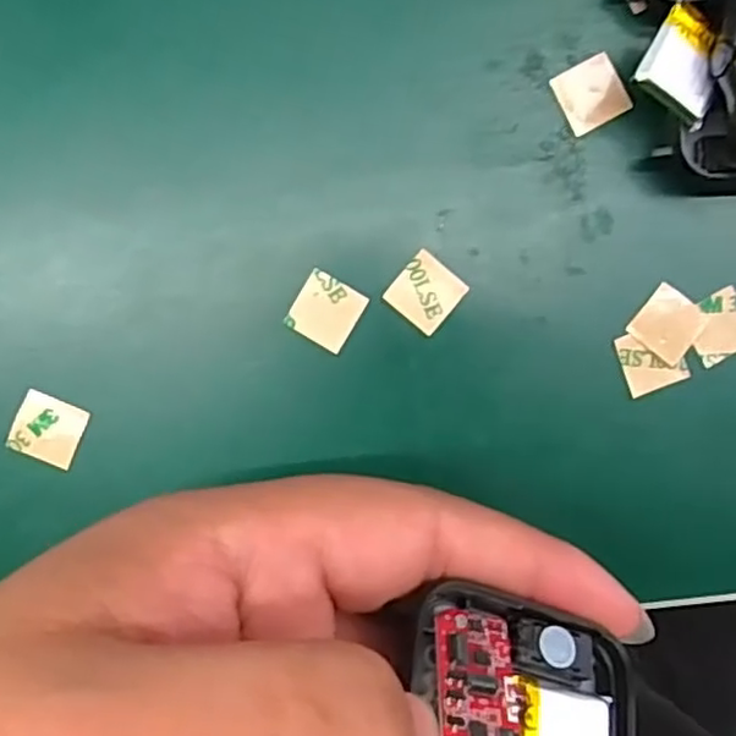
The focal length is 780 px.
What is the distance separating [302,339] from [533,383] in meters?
0.058

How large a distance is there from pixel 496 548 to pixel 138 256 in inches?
4.21

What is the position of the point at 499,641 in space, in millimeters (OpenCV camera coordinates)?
(23, 48, 139)

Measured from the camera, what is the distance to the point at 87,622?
0.105 metres

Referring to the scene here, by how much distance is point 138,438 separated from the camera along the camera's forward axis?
0.613ft

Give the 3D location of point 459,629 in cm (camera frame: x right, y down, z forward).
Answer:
(1.6, 4.6, 13.7)

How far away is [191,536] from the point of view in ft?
0.394

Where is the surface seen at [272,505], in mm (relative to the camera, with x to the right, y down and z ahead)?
(-16, 22, 128)

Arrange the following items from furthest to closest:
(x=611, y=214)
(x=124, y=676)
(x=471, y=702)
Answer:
1. (x=611, y=214)
2. (x=471, y=702)
3. (x=124, y=676)

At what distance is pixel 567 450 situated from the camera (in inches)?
7.61

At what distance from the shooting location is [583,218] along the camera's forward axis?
0.623 ft

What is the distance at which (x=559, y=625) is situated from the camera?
143 millimetres

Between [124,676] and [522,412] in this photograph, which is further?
[522,412]

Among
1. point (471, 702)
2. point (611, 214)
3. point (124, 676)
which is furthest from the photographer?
point (611, 214)

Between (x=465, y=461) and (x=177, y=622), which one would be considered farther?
(x=465, y=461)

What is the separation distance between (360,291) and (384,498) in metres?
0.068

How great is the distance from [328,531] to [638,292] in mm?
106

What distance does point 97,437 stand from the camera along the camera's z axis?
0.189 metres

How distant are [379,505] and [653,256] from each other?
10.3cm

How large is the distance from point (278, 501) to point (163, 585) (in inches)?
0.93

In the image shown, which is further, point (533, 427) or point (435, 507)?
point (533, 427)

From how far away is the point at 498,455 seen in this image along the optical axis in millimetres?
192

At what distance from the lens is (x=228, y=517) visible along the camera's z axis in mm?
125
